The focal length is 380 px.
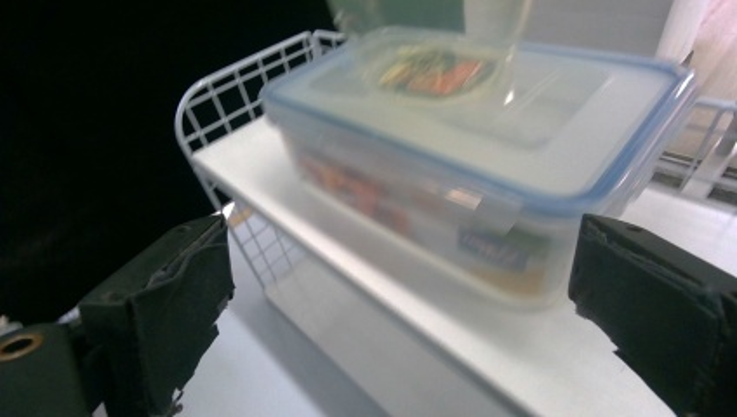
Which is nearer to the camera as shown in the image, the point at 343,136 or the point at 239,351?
the point at 343,136

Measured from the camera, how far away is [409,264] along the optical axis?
0.625ft

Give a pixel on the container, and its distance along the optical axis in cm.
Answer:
[487, 148], 14.6 cm

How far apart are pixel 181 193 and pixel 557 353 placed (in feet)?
4.30

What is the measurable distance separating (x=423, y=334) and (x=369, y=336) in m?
0.22

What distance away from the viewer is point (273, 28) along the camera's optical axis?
1.21 meters

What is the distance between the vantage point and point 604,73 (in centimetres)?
17.5

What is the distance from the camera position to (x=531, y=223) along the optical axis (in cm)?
12.5

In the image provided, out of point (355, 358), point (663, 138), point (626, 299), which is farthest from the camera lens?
point (355, 358)

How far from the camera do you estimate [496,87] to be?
17.7cm

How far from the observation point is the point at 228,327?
1.400 ft

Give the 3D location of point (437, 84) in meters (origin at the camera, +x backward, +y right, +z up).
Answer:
(-0.188, 0.034, 0.062)

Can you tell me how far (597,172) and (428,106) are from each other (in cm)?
7.6

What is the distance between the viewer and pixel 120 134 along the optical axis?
1069 mm

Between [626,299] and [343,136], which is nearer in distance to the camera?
[626,299]

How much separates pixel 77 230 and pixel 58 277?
144 mm

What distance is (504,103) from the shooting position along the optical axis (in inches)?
6.56

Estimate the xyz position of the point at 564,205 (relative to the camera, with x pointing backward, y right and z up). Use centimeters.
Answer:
(-12.1, 6.3, 0.1)
